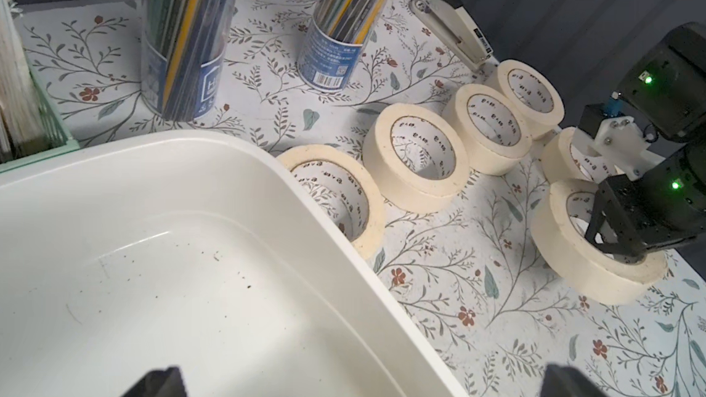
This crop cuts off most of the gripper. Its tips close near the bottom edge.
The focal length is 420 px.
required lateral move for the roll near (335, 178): left
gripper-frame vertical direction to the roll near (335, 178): down
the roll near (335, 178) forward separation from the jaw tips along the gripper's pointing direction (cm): 28.5
